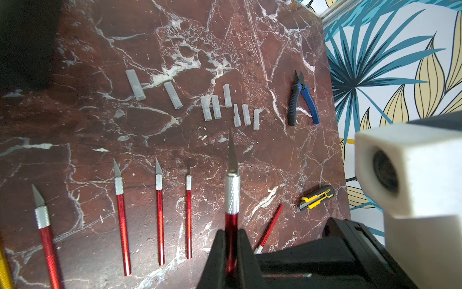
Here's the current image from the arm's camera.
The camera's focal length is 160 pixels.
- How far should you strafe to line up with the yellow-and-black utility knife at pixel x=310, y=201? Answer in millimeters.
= right 198
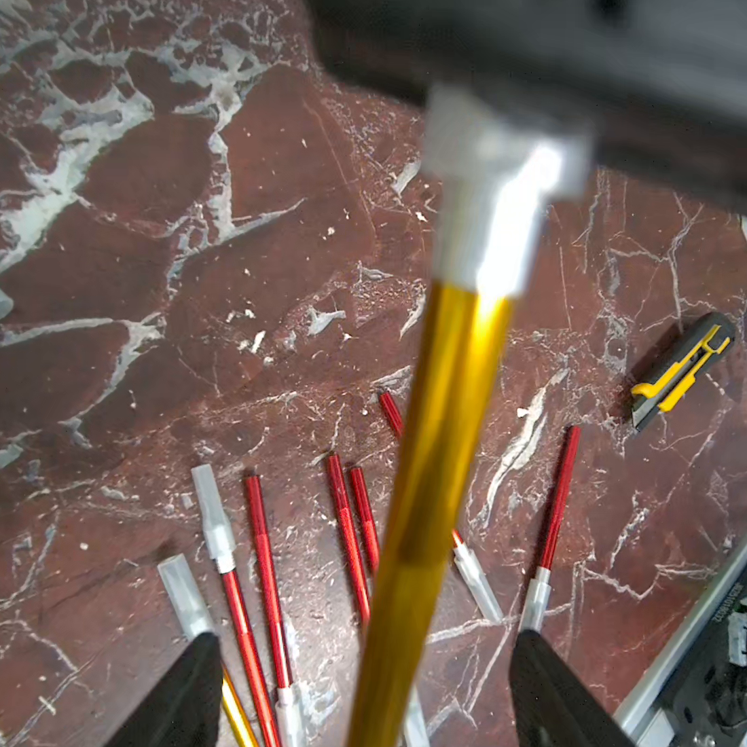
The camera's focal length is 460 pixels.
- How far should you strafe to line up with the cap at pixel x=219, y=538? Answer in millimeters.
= left 66
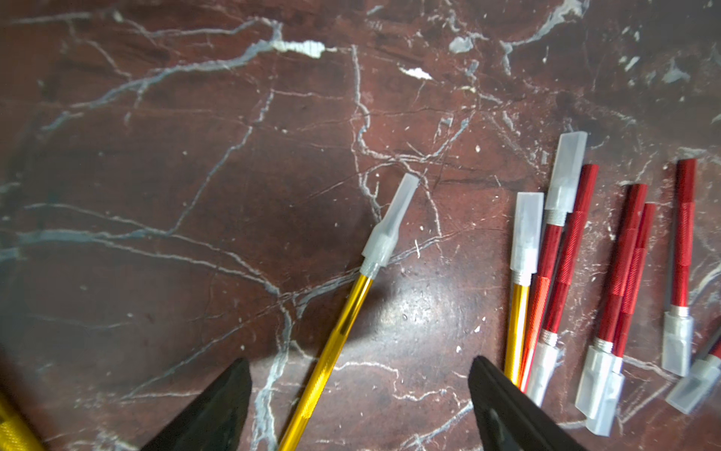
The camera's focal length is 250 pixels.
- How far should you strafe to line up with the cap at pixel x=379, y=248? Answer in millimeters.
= right 10
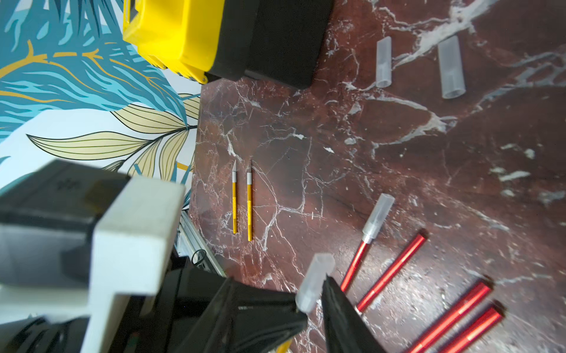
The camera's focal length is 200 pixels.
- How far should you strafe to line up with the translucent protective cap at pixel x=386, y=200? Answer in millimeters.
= right 99
